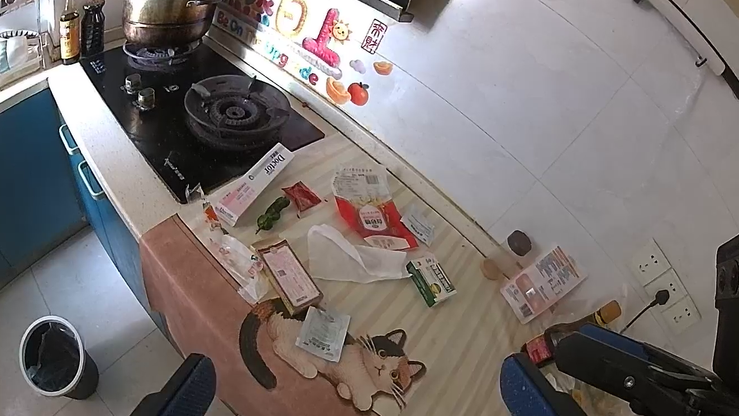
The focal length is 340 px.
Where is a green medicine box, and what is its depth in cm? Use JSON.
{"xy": [432, 278], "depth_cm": 72.7}
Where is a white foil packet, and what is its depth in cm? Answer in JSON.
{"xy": [323, 334], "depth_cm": 56.9}
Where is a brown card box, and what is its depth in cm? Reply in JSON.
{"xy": [289, 275], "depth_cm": 60.3}
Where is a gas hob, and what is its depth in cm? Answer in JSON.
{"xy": [210, 121], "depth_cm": 67.0}
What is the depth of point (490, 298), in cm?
79.2
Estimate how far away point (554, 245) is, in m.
0.738
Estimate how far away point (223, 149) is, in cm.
68.3
